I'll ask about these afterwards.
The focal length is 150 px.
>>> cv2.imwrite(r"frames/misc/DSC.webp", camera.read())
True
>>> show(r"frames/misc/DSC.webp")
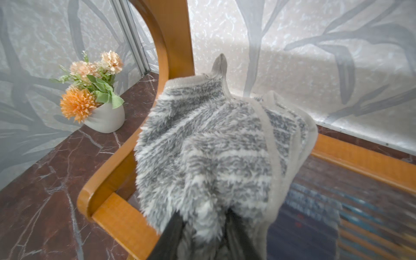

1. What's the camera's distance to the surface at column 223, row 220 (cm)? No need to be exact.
About 7 cm
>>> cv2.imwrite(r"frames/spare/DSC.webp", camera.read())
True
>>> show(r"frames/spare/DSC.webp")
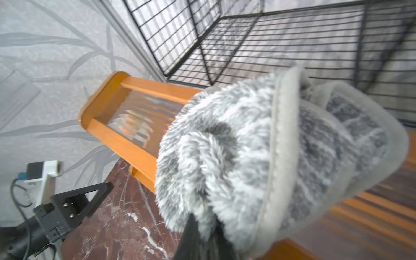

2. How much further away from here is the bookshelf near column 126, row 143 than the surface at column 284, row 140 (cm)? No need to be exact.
About 12 cm
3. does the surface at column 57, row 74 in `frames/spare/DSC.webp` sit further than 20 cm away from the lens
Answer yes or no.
Yes
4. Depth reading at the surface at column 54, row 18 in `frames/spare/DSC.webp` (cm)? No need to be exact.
About 41 cm
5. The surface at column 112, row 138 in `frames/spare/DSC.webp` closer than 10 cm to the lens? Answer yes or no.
No
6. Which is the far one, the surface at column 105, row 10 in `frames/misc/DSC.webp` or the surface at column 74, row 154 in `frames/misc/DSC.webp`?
The surface at column 105, row 10 in `frames/misc/DSC.webp`
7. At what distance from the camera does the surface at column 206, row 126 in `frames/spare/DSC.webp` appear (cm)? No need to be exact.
About 8 cm
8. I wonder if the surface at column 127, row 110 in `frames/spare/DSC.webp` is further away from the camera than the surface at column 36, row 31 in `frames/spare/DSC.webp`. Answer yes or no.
No
